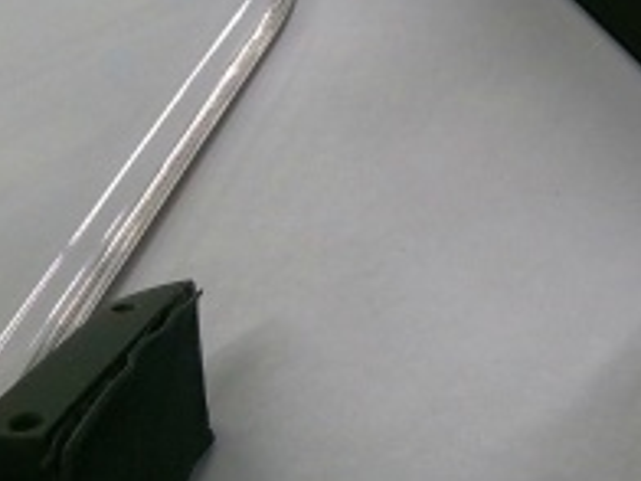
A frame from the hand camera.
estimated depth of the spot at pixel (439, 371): 107 mm
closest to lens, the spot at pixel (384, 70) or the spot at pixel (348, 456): the spot at pixel (348, 456)
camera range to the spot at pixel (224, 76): 136 mm
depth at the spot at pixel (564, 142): 122 mm
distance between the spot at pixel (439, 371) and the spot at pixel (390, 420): 11 mm
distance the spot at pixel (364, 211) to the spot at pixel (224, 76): 39 mm
